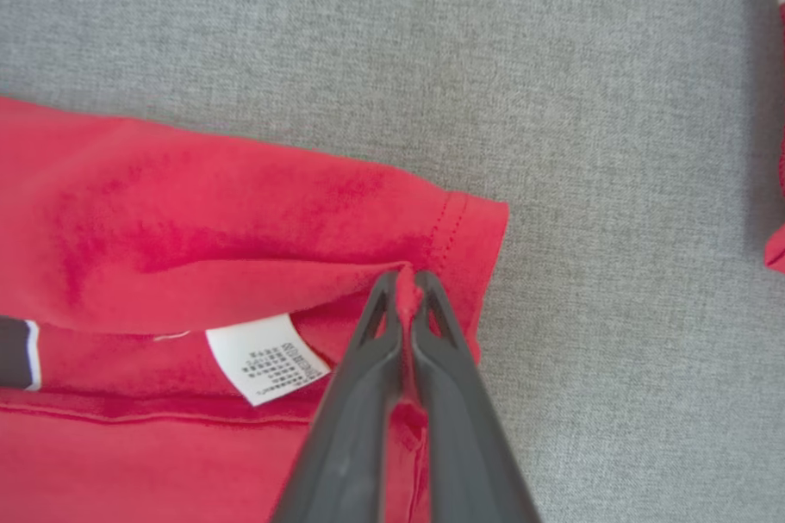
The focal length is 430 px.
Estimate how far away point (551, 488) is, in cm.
14.7
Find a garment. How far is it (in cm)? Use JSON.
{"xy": [130, 214], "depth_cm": 11.8}
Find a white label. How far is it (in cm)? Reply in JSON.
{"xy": [266, 368], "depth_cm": 12.4}
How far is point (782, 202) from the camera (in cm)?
14.1
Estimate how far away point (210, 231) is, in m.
0.12
